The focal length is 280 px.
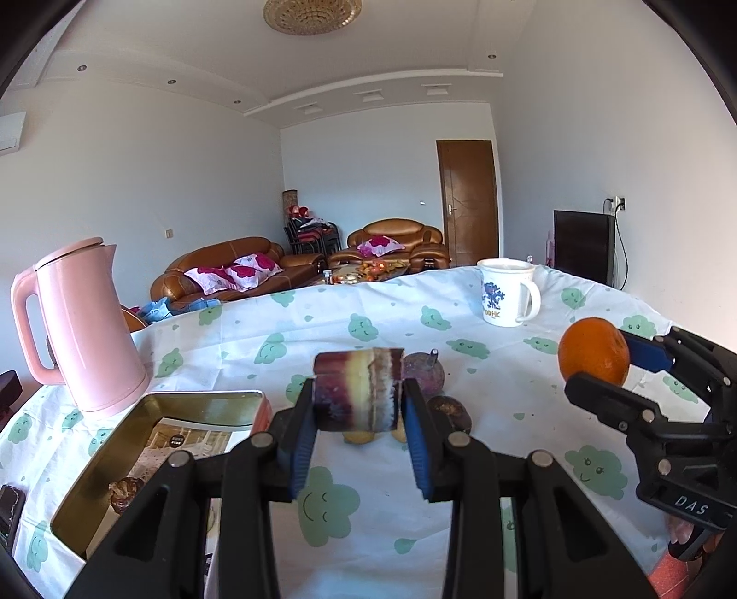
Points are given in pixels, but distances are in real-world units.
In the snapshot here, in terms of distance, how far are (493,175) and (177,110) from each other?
444.6 centimetres

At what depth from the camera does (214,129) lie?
269.6 centimetres

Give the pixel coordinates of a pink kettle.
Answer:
(86, 331)

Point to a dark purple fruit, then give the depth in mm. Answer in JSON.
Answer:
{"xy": [427, 372], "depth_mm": 252}

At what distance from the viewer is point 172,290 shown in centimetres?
208.0

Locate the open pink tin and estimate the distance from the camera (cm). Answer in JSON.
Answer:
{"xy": [183, 401], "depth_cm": 23.3}

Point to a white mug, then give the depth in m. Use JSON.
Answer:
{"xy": [505, 293], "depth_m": 0.389}

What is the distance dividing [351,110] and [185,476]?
4950 mm

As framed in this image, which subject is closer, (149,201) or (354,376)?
(354,376)

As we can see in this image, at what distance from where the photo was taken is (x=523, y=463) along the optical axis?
0.217ft

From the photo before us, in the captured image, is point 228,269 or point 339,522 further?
point 228,269

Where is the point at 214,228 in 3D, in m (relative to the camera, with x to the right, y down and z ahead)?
(-1.769, -1.049, 2.980)

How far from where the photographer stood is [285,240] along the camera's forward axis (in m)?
4.39

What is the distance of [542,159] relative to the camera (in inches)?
85.93

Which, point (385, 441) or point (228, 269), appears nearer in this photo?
point (385, 441)

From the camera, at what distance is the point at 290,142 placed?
4126mm

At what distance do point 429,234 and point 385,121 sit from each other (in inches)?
80.11

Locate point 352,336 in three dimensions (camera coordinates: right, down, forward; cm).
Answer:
(-1.3, 3.2, 43.2)

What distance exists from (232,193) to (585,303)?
12.741 feet

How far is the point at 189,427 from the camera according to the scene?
0.24 metres

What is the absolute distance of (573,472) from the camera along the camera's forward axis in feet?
0.48
